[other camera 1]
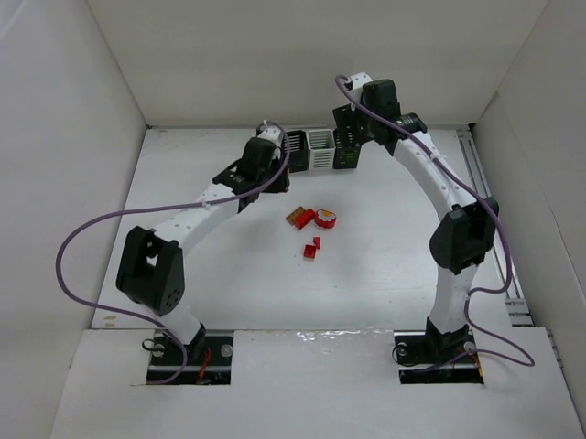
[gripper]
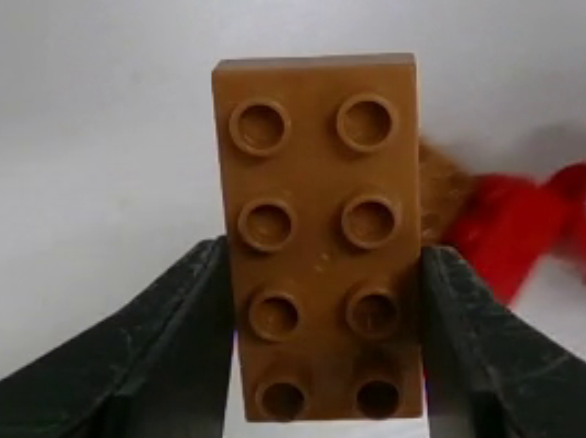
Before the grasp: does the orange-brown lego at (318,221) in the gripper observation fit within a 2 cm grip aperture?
No
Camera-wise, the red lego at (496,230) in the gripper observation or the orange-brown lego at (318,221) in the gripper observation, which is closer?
Pretty sure it's the orange-brown lego.
